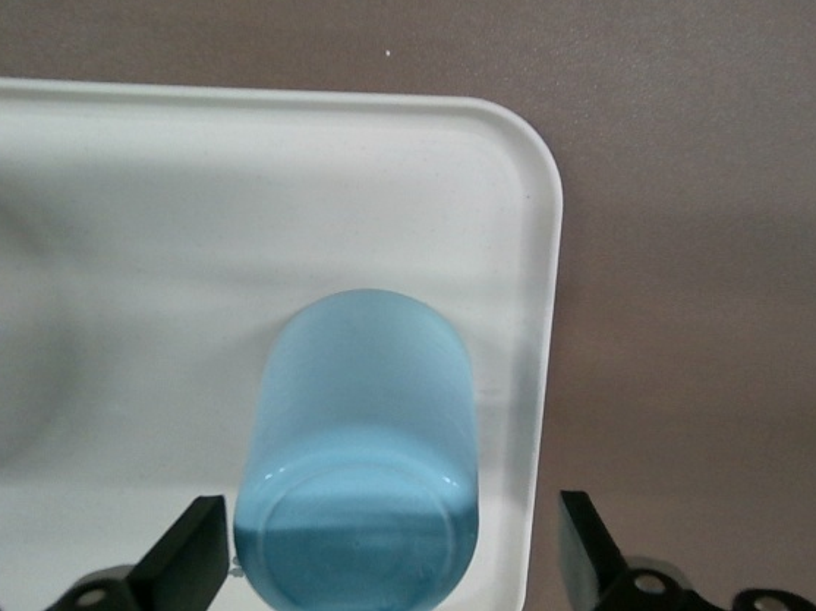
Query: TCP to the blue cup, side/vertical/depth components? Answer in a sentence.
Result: Move the gripper 1 centimeter left, 3 centimeters up and 4 centimeters back.
